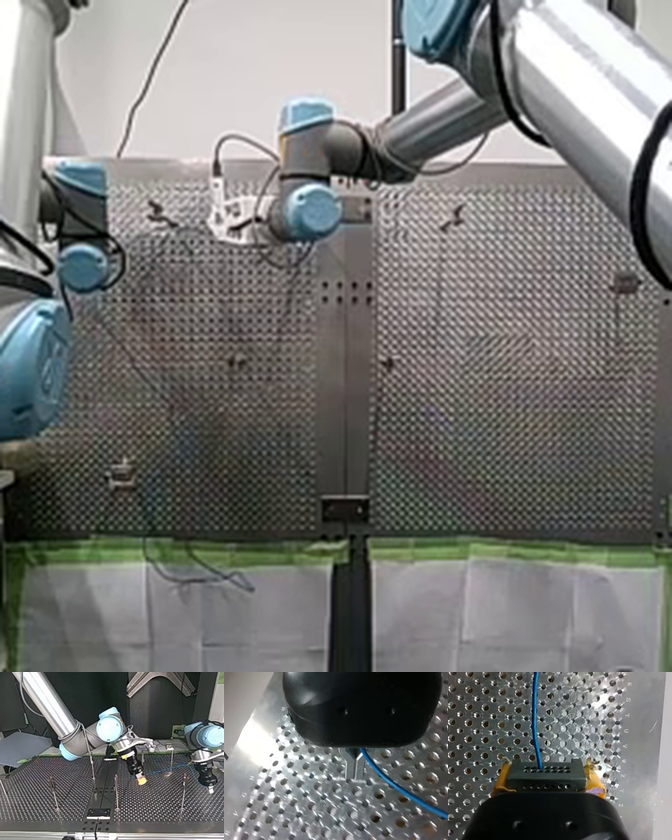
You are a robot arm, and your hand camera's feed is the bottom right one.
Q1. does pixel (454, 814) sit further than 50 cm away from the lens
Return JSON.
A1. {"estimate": false}

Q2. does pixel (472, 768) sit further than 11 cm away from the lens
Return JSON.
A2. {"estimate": true}

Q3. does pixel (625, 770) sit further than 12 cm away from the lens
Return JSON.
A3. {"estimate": true}

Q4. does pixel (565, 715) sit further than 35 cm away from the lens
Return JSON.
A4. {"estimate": false}

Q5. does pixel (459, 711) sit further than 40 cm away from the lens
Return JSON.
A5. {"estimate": false}

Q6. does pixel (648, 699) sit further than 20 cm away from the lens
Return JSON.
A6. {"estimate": true}

